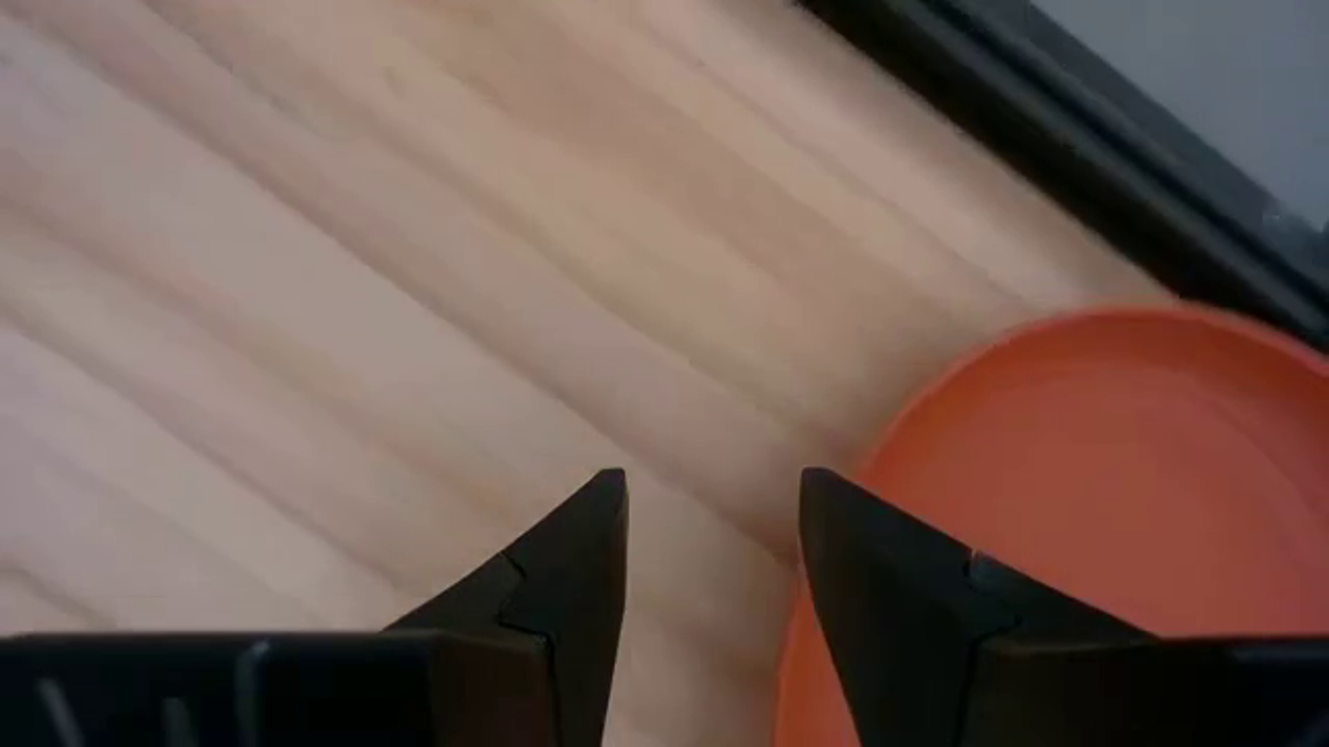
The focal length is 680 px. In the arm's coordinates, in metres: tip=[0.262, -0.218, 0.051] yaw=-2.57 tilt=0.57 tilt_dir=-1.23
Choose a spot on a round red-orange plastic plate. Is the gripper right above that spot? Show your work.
Round red-orange plastic plate: at (1109, 453)
Where the gripper would land: (664, 499)
Offset right in the image ≈ 0.124 m
Offset up in the image ≈ 0.013 m
Image right, in the arm's axes = (cos(yaw), sin(yaw)) = (cos(-2.57), sin(-2.57)) = (-0.841, -0.541)
Image up, in the arm's axes = (-sin(yaw), cos(yaw)) = (0.541, -0.841)
Move = offset right × image right + offset up × image up = 0.124 × (-0.841, -0.541) + 0.013 × (0.541, -0.841) = (-0.097, -0.078) m
Goal = tip + move = (0.262, -0.218) + (-0.097, -0.078) = (0.165, -0.296) m
Distance to move = √((-0.097)² + (-0.078)²) = 0.124 m
Lined up (within 0.02 m)? 0.124 ≥ 0.02, so no
